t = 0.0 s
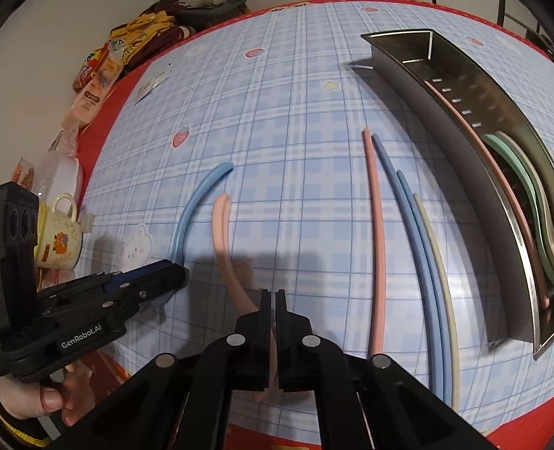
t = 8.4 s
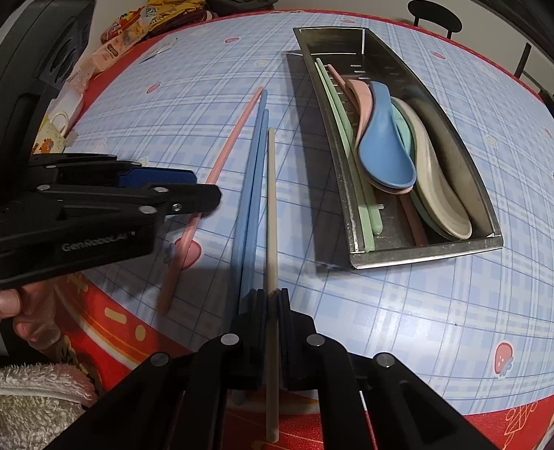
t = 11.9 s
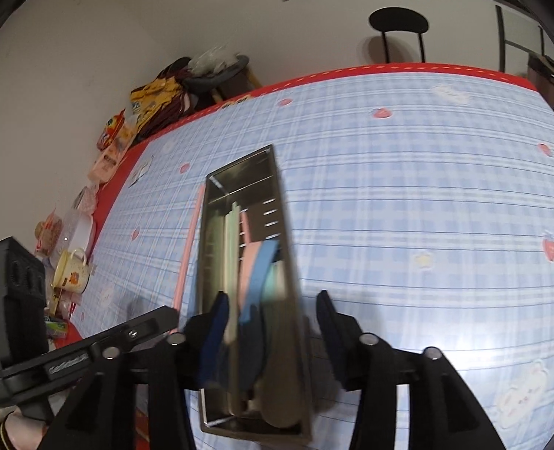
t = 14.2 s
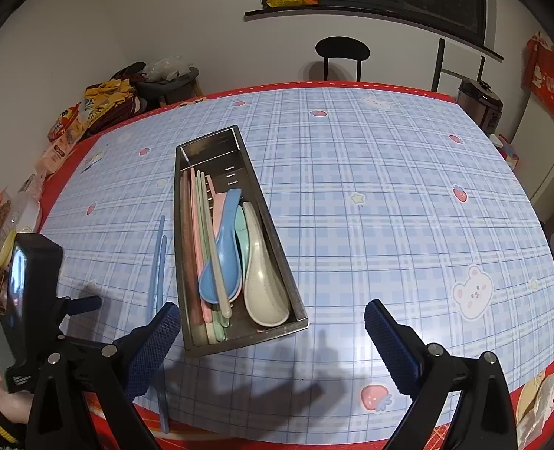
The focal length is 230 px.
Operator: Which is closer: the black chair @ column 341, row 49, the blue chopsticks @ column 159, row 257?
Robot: The blue chopsticks.
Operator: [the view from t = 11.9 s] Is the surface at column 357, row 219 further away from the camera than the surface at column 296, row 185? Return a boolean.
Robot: False
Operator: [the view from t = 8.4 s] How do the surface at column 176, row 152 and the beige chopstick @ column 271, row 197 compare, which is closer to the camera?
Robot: The beige chopstick @ column 271, row 197.
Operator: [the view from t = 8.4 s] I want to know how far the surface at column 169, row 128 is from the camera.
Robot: 21.1 cm.
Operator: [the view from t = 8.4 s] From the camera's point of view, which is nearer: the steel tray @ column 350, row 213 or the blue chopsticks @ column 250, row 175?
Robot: The steel tray.
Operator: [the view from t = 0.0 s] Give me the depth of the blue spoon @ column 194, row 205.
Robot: 19.0 cm.
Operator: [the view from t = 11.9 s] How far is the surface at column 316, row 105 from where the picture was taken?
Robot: 33.2 cm.
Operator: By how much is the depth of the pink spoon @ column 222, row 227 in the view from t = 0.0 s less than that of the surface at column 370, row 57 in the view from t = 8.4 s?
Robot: 3.1 cm.
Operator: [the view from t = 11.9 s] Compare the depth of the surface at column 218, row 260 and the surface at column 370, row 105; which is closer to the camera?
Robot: The surface at column 218, row 260.
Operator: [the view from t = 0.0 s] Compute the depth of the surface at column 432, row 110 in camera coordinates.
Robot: 12.3 cm.
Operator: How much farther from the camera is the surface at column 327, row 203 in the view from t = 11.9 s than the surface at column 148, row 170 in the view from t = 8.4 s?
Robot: 10.0 cm.
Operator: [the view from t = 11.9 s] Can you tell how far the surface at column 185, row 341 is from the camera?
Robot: 7.6 cm.
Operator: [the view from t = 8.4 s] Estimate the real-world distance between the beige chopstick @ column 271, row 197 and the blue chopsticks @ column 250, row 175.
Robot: 2.6 cm.
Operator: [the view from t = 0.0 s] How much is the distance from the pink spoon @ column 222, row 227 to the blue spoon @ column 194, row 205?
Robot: 3.7 cm.
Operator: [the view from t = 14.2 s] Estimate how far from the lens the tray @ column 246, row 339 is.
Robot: 14.7 cm.
